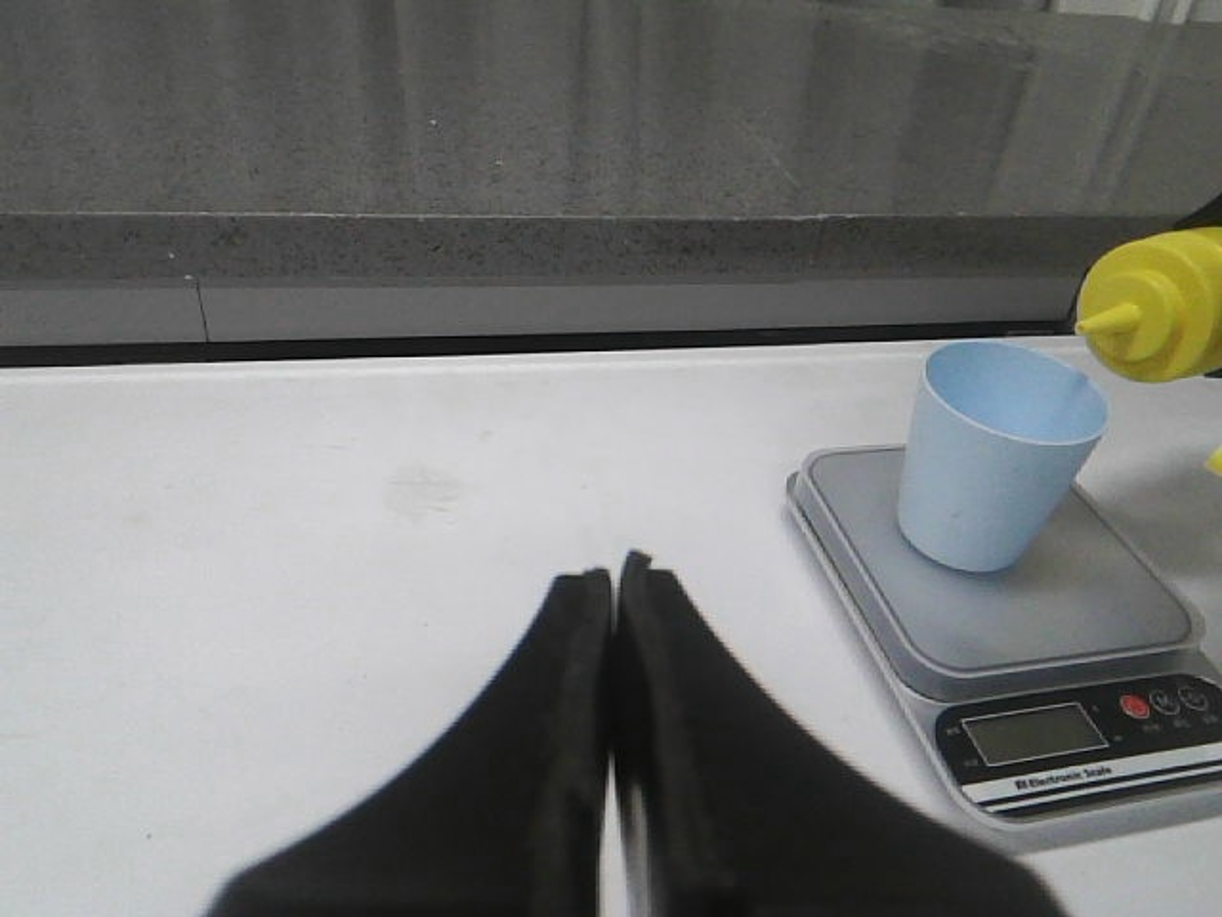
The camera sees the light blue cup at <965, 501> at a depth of 39.0 cm.
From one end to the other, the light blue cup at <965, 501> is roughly 10.0 cm.
